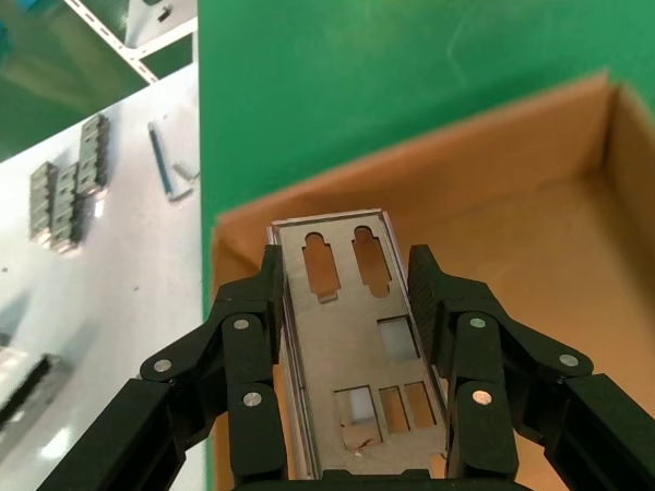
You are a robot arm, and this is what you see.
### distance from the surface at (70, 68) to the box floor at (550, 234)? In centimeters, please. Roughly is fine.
232 centimetres

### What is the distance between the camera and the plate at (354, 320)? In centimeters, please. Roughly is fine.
16 centimetres

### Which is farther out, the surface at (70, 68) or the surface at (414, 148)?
the surface at (70, 68)

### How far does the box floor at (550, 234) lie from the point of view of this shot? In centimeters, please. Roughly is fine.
22 centimetres

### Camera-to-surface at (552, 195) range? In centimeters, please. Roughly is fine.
22 centimetres

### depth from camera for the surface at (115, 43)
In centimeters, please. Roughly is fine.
132 centimetres

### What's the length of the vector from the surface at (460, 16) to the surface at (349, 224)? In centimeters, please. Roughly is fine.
19 centimetres

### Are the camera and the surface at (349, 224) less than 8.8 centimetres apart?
no

